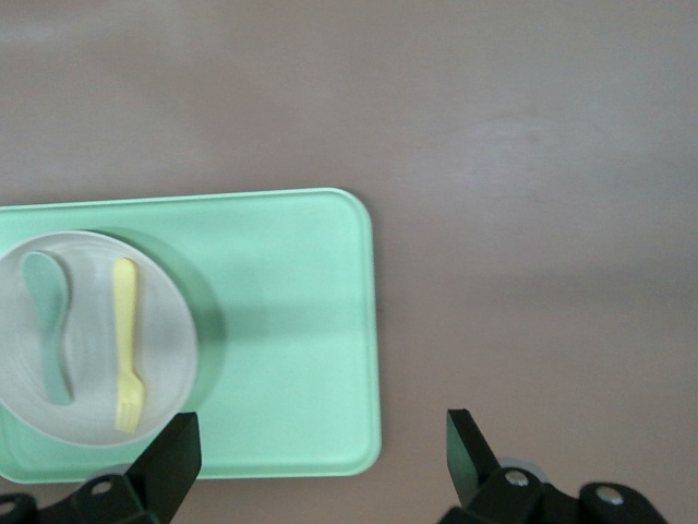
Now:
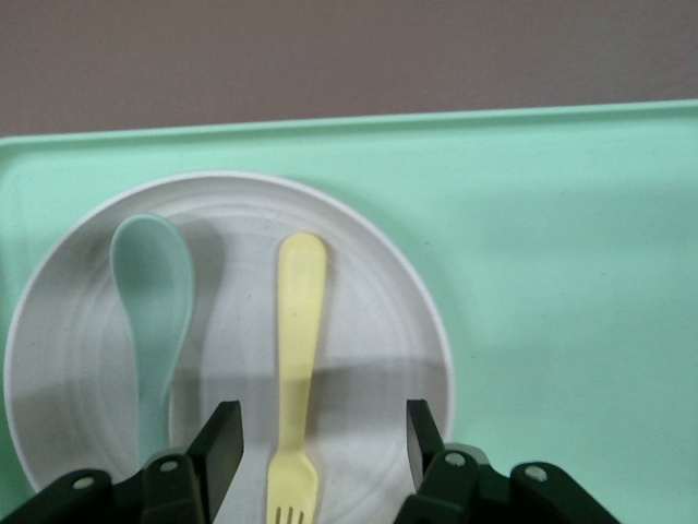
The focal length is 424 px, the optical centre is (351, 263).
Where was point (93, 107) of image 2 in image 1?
[9, 189]
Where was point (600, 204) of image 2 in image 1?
[281, 240]
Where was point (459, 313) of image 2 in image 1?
[211, 299]
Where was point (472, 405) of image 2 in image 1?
[223, 348]
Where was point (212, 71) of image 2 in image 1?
[70, 170]
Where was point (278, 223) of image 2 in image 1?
[111, 251]
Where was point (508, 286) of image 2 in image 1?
[236, 284]
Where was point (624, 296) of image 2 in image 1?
[299, 290]
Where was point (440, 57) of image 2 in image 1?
[190, 161]
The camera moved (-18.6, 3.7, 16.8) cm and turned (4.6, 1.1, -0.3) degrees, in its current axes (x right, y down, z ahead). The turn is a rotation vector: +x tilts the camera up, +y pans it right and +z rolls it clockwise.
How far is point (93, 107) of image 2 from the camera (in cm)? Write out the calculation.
In image 1: (9, 189)
Lens distortion: small
Without the rotation = (9, 189) rotated by (-4.6, -1.1, 0.3) degrees = (0, 221)
Shift in y = 221 - 107 = 114 px
Pixels from centre = 221 - 263 = -42 px
Depth = (focal length * move down - pixels from centre * move ahead) / shift = (424 * 3.7 - (-42) * 16.8) / 114 = (1568.8 - (-705.6)) / 114 = 2274.4 / 114 = 20.0 cm
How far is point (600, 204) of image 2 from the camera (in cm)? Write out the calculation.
In image 1: (281, 240)
Lens distortion: small
Without the rotation = (281, 240) rotated by (-4.6, -1.1, 0.3) degrees = (273, 274)
Shift in x = 273 - 600 = -327 px
Pixels from centre = 273 - 351 = -78 px
Depth = (focal length * move right - pixels from centre * move ahead) / shift = (424 * (-18.6) - (-78) * 16.8) / (-327) = (-7886.4 - (-1310.4)) / (-327) = -6576 / (-327) = 20.1 cm
